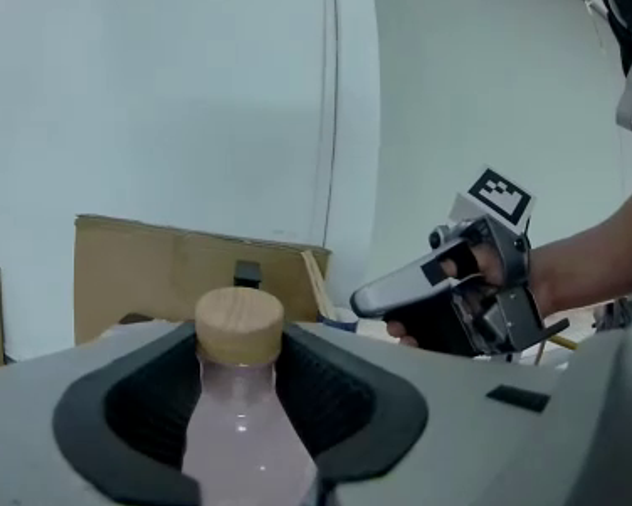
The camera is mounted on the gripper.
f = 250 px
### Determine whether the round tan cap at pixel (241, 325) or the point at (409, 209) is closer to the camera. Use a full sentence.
Looking at the round tan cap at pixel (241, 325) and the point at (409, 209), what sits nearer the lens is the round tan cap at pixel (241, 325).

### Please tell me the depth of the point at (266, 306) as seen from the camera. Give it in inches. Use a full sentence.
Looking through the camera, the point at (266, 306) is about 3.9 in away.

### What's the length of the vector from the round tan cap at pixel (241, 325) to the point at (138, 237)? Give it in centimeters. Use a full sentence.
Taking depth into account, the round tan cap at pixel (241, 325) and the point at (138, 237) are 53.4 cm apart.

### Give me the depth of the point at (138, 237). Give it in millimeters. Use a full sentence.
The range from the camera to the point at (138, 237) is 475 mm.

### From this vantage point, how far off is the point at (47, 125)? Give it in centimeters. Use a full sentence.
The point at (47, 125) has a depth from the camera of 37.9 cm.

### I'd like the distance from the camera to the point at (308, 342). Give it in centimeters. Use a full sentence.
The point at (308, 342) lies at roughly 9.0 cm from the camera.

